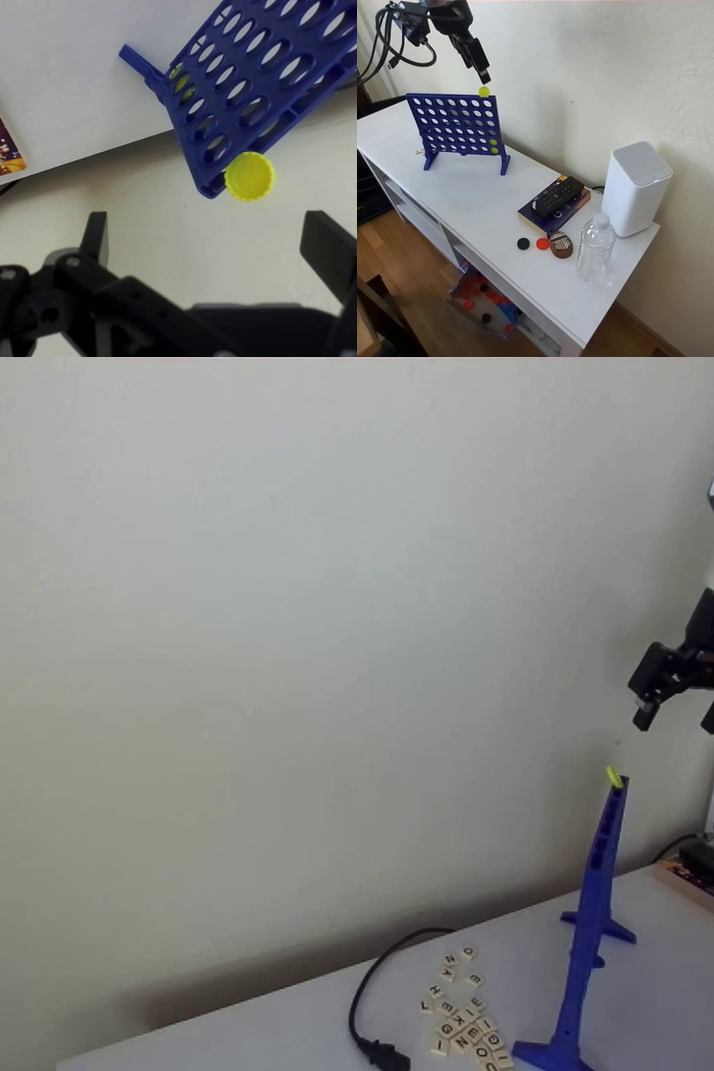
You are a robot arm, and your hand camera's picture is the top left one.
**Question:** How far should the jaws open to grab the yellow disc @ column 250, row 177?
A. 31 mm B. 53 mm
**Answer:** A

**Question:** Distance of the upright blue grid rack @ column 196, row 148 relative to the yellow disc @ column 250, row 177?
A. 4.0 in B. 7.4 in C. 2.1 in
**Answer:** C

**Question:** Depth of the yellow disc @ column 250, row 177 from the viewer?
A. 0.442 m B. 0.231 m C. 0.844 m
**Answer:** B

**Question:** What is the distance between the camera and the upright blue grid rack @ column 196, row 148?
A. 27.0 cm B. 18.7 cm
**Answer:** A

